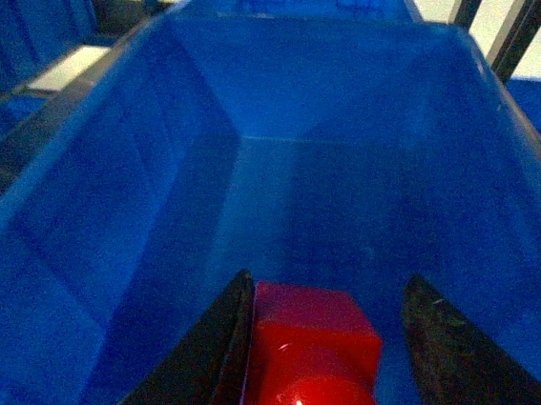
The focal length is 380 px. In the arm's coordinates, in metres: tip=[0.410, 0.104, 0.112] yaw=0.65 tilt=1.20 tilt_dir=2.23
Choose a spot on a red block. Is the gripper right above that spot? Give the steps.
Red block: at (316, 345)
Going straight down, the gripper lands at: (323, 283)
Offset right in the image ~ -0.003 m
Offset up in the image ~ -0.020 m
Image right, in the arm's axes = (cos(yaw), sin(yaw)) = (cos(0.65), sin(0.65)) = (0.796, 0.605)
Image up, in the arm's axes = (-sin(yaw), cos(yaw)) = (-0.605, 0.796)
Move = offset right * image right + offset up * image up = -0.003 * (0.796, 0.605) + (-0.020) * (-0.605, 0.796) = (0.010, -0.018) m
New position = tip + move = (0.410, 0.104) + (0.010, -0.018) = (0.420, 0.086) m
Distance to move = sqrt(0.010**2 + (-0.018)**2) = 0.021 m
Lined up (within 0.02 m)? 0.021 >= 0.02, so no
